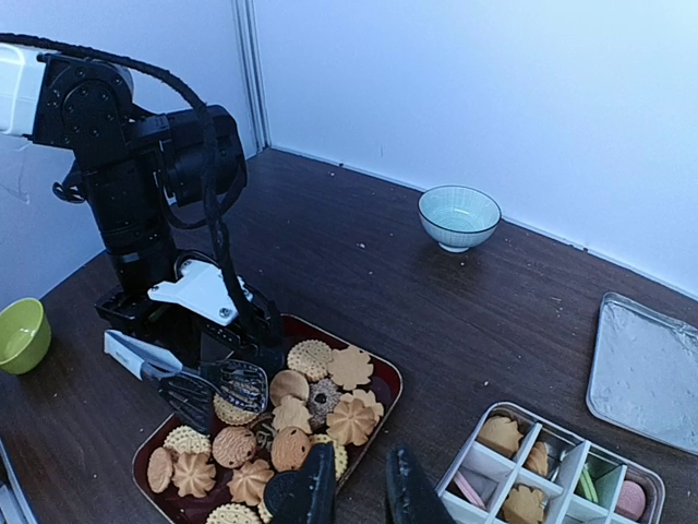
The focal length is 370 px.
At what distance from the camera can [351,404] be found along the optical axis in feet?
1.019

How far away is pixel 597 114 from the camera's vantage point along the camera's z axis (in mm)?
402

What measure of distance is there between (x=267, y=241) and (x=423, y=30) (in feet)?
1.299

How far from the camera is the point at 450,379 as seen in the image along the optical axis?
0.350m

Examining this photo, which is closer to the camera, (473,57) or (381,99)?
(473,57)

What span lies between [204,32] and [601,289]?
800 millimetres

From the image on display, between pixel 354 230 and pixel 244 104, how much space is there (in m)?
0.428

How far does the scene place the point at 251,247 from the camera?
20.29 inches

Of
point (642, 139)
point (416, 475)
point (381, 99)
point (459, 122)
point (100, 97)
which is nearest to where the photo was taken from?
point (416, 475)

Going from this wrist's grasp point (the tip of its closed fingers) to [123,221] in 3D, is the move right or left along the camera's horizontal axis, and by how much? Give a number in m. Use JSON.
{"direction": "left", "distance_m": 0.170}

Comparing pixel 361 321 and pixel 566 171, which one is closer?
pixel 361 321

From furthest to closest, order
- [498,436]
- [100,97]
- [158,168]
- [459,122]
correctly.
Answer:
1. [459,122]
2. [498,436]
3. [158,168]
4. [100,97]

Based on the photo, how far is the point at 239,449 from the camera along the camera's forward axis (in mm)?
288

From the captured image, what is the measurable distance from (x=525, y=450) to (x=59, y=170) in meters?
0.708

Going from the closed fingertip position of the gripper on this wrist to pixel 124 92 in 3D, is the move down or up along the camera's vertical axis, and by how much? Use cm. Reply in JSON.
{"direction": "up", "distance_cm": 16.0}

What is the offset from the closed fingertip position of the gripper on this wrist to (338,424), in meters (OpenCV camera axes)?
(-0.015, 0.087, 0.204)

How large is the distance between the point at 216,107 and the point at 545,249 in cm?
46.7

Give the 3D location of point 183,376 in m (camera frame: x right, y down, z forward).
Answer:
(-0.145, 0.099, 0.281)

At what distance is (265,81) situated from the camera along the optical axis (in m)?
0.715

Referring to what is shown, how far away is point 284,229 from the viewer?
1.783 feet

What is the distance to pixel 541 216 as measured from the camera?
0.542 metres

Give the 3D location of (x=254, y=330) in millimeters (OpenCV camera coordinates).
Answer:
(-70, 50, 251)

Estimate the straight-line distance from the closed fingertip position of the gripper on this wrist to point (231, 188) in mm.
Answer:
231

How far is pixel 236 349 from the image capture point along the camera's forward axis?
0.830ft

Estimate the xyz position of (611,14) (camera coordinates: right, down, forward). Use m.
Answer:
(0.322, -0.306, 0.314)

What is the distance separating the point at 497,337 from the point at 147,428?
38.5 centimetres

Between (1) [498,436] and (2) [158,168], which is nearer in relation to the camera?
(2) [158,168]
